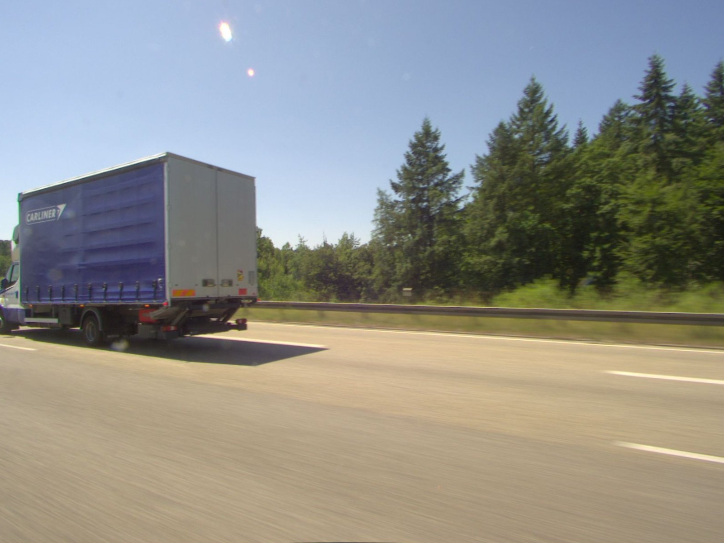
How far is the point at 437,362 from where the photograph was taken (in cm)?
848

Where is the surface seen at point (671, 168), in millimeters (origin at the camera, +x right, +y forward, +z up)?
(36523, 54473, 11671)

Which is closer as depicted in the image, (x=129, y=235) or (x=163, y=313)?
(x=129, y=235)

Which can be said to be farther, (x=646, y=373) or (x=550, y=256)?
(x=550, y=256)

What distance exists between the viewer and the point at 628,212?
4464 cm

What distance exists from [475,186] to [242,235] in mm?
44177

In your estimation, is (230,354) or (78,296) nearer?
(230,354)

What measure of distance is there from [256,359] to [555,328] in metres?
8.67

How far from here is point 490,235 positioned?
163 ft

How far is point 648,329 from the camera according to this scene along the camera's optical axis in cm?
1195

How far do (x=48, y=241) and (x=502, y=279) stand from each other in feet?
144

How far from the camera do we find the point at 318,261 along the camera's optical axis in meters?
64.2

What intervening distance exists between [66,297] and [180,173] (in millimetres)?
4889

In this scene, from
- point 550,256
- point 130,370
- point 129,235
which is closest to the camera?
point 130,370

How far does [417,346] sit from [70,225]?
8.88m

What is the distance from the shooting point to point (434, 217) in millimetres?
53465

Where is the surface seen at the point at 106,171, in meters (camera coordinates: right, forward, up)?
(-5.76, 9.79, 2.15)

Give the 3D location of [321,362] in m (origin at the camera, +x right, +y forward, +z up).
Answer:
(-0.76, 8.26, -1.63)

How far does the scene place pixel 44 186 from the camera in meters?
11.2

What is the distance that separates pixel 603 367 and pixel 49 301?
12739 mm

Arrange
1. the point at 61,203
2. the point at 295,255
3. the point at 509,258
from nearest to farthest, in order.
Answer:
the point at 61,203, the point at 509,258, the point at 295,255

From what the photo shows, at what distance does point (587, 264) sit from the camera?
49.0 metres

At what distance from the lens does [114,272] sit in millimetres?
9594
